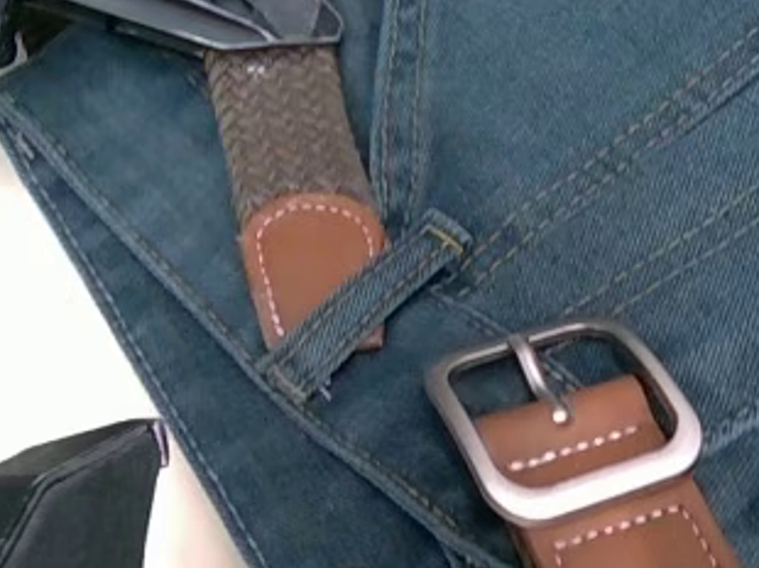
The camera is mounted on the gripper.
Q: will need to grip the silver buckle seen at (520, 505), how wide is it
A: I'd estimate 40 millimetres.
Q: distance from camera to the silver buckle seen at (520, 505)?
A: Roughly 155 millimetres from the viewpoint.
